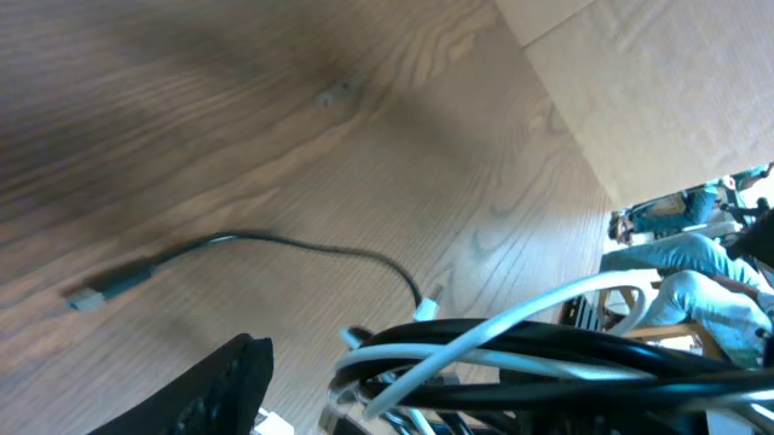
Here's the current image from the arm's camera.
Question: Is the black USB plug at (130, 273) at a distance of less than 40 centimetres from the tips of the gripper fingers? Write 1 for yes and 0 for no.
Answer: 1

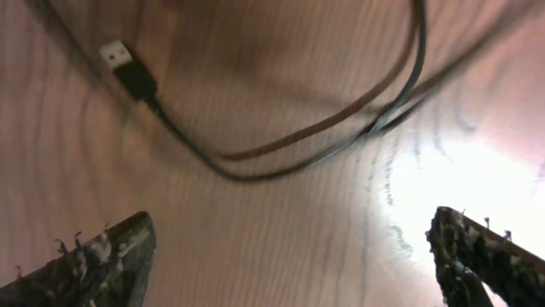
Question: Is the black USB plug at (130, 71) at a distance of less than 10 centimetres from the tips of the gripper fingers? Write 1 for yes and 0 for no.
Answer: 0

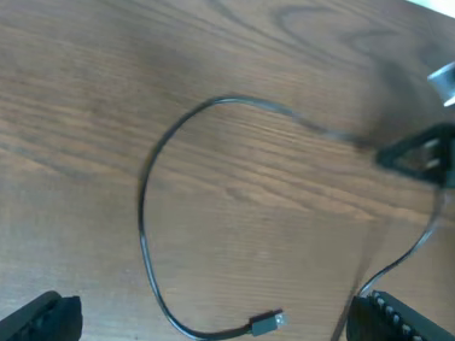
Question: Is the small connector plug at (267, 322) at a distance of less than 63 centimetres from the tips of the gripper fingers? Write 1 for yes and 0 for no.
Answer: 1

